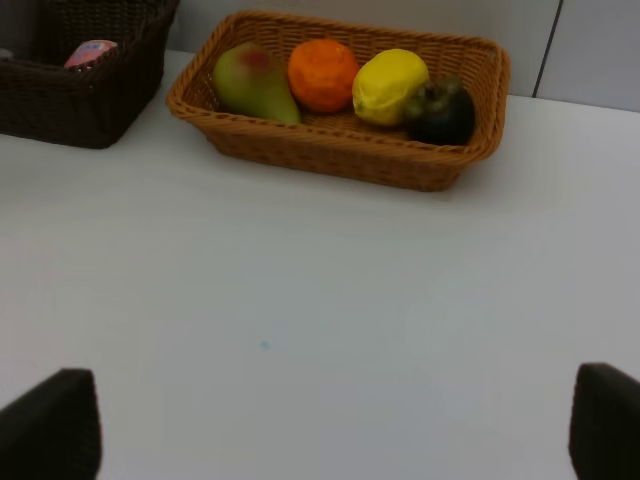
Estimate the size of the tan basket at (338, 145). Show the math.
Real size ≈ 29.6 cm
Opposite edges: (176, 81), (504, 120)
Size in pixels = √((504 − 176)² + (120 − 81)²) = 330 px
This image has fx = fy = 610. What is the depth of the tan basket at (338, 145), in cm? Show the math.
Depth = focal length × real size / size in pixels = 610 × 29.6 / 330 = 54.7 cm
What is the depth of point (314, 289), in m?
0.478
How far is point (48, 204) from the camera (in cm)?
53.3
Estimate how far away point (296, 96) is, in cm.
61.2
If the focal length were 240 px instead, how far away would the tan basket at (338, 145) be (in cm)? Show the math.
Depth = focal length × real size / size in pixels = 240 × 29.6 / 330 = 21.5 cm
